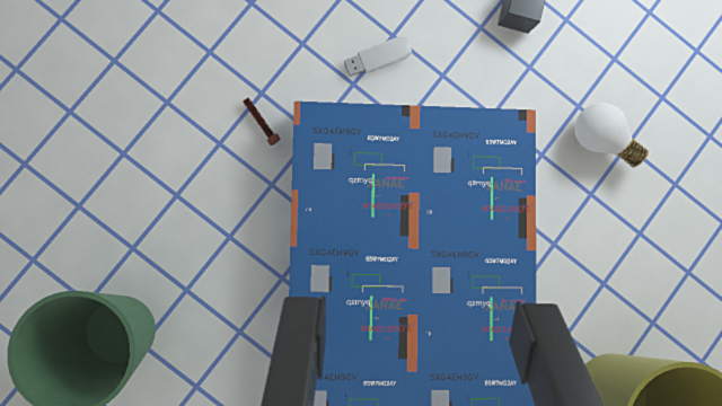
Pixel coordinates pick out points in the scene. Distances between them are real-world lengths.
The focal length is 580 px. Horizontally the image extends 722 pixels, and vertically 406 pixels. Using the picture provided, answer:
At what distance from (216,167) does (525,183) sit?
221 mm

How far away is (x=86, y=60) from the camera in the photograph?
41.9cm

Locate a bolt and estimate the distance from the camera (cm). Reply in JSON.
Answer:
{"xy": [262, 122], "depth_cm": 42.0}

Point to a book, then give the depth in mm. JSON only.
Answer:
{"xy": [415, 248], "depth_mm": 395}

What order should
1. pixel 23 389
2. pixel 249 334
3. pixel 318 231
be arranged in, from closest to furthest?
1. pixel 23 389
2. pixel 318 231
3. pixel 249 334

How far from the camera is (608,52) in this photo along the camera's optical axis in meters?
0.451

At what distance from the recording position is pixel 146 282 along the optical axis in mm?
412

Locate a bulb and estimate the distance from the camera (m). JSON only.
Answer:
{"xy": [608, 133], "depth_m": 0.411}

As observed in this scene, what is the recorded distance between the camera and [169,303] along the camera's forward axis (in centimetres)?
41.3

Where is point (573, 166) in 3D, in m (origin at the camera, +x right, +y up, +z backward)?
(0.163, 0.028, -0.443)

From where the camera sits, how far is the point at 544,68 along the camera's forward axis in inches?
17.58

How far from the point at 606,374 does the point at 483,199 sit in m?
0.144

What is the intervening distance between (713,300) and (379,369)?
26.7 centimetres

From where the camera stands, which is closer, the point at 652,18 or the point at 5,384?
the point at 5,384

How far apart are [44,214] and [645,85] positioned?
45.9cm

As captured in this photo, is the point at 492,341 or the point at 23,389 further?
the point at 492,341

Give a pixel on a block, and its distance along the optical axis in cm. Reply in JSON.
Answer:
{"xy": [521, 15], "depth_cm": 42.1}

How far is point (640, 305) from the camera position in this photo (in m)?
0.440

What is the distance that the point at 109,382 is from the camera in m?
0.362

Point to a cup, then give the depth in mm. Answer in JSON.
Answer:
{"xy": [78, 347], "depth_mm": 390}

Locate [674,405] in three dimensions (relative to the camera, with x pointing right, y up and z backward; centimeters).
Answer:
(21.9, -14.2, -40.6)

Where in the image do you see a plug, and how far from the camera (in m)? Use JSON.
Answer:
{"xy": [379, 56], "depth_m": 0.429}

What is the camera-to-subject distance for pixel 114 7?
423mm
